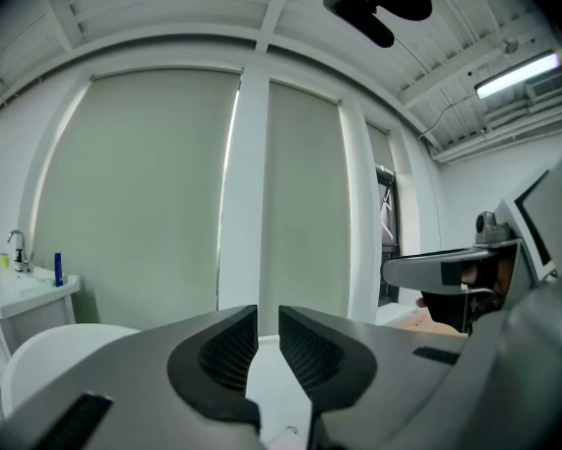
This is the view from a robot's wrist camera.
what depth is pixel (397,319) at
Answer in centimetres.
I'd say 105.8 centimetres.

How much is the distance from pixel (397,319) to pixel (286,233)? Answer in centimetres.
approx 128.4 centimetres

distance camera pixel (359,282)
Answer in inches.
I'd say 43.6 inches.

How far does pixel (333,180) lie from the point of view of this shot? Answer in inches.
It's about 47.7 inches away.

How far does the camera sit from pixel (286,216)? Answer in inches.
Estimated at 40.1 inches.

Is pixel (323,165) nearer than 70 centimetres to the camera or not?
no

